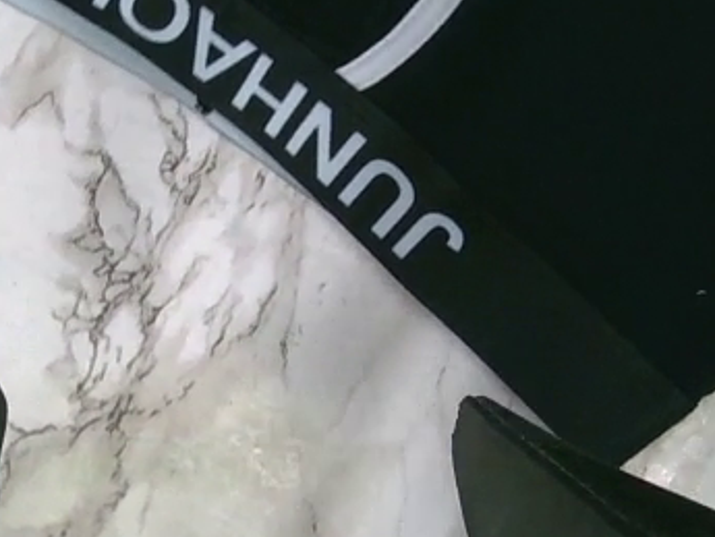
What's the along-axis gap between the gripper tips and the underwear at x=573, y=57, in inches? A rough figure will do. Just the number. 4
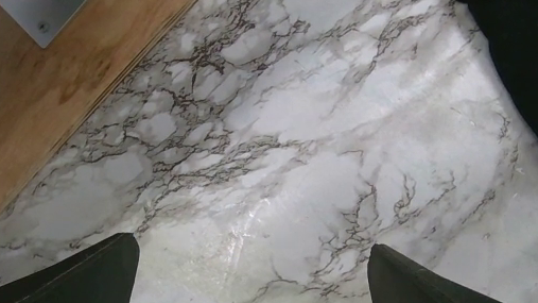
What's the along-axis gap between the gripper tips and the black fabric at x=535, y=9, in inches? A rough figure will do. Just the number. 7
